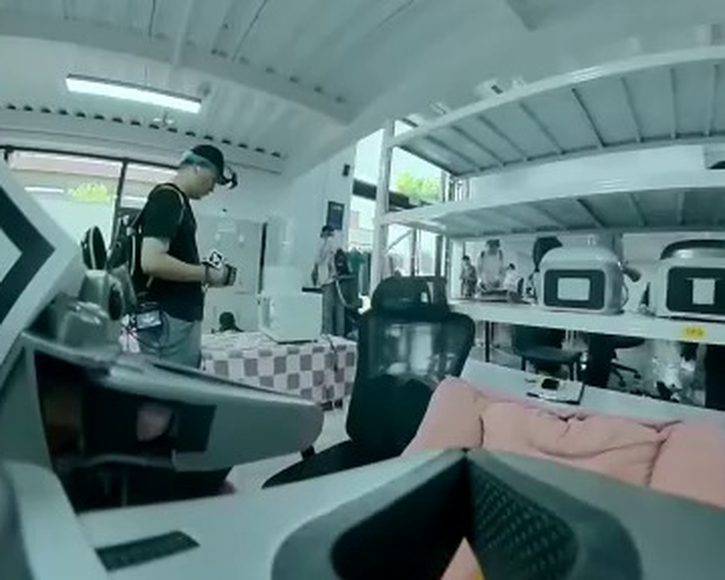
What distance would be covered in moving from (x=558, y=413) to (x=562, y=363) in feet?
4.18

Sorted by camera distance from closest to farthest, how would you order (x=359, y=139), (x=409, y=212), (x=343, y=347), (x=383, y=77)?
(x=409, y=212)
(x=343, y=347)
(x=383, y=77)
(x=359, y=139)

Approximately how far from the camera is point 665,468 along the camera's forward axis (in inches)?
11.84

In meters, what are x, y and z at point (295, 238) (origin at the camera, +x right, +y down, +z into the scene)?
(-0.929, -0.692, 4.268)

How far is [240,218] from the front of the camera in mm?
3670

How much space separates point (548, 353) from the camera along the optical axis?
5.204 ft

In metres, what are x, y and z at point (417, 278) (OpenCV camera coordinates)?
(0.209, -0.043, 1.155)

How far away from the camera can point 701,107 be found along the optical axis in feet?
1.81

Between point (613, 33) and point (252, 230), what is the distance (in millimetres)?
3832

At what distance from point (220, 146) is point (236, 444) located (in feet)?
14.43

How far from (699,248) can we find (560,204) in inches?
19.01

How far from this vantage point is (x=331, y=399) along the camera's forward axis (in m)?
1.66

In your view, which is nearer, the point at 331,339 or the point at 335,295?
the point at 331,339

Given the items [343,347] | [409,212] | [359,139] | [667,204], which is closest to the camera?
[667,204]

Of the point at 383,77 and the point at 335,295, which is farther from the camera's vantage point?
the point at 335,295

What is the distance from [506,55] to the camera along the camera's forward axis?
1491 mm

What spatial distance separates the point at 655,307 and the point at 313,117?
3.23m

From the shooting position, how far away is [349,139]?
3.02 metres

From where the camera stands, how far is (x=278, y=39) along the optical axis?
1.95m

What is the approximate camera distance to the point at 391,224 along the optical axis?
1.48 metres

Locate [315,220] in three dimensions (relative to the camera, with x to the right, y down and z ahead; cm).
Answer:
(-68.8, -97.7, 441.2)

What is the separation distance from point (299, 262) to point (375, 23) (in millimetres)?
3068

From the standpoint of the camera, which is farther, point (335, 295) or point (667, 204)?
point (335, 295)
